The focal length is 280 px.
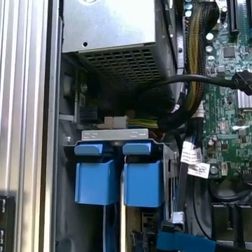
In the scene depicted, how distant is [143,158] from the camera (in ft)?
0.56

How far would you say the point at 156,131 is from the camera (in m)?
0.25

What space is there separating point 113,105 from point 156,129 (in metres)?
0.05

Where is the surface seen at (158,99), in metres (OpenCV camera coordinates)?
(0.033, -0.026, 0.281)

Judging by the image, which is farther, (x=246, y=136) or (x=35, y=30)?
(x=35, y=30)

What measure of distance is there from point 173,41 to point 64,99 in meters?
0.14

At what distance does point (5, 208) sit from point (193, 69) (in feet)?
0.92

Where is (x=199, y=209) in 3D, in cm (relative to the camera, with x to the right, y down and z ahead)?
(8.0, 9.1, 29.6)

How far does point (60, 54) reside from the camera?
0.19 m

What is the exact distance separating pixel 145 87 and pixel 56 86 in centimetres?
8.7

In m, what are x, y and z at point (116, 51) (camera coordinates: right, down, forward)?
(-0.006, -0.048, 0.181)

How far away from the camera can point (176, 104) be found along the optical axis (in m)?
0.31

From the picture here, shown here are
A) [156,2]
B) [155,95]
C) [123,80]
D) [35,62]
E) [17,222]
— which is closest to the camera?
[156,2]

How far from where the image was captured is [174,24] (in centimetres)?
30.1

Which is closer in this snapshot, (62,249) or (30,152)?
(62,249)

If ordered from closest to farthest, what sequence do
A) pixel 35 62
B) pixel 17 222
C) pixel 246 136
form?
pixel 246 136, pixel 17 222, pixel 35 62

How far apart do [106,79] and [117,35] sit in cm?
5.8

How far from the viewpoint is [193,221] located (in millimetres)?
285

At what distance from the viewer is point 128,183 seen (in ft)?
0.55

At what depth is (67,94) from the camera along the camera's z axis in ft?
0.64

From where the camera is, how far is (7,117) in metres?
0.39

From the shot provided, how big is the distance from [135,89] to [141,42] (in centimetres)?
8.3
